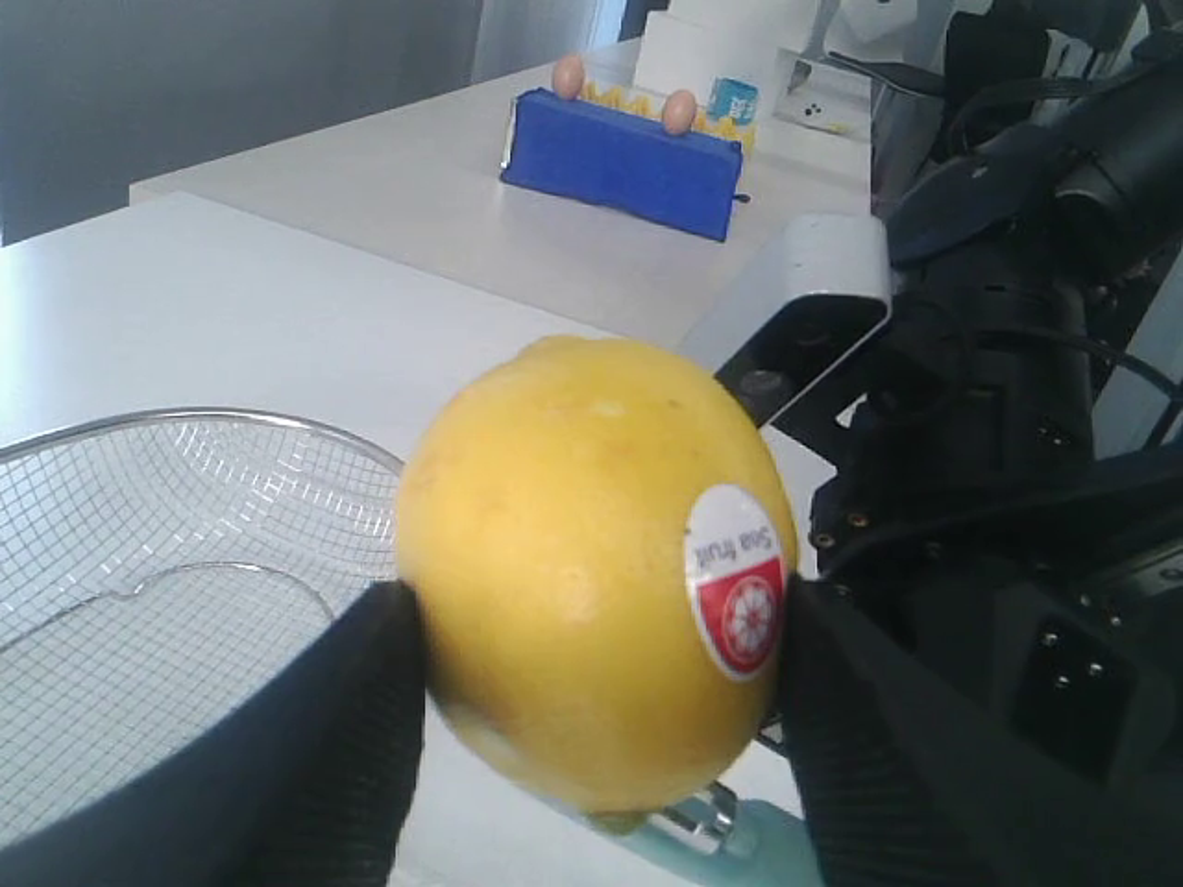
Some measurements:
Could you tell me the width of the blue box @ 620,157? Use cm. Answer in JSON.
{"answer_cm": 11.4}
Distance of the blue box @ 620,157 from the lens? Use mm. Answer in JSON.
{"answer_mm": 1094}
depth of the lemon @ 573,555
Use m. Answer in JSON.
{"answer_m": 0.102}
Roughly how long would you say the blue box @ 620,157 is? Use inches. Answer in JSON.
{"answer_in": 11.0}
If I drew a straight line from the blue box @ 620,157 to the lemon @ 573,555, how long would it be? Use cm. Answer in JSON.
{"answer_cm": 104.1}
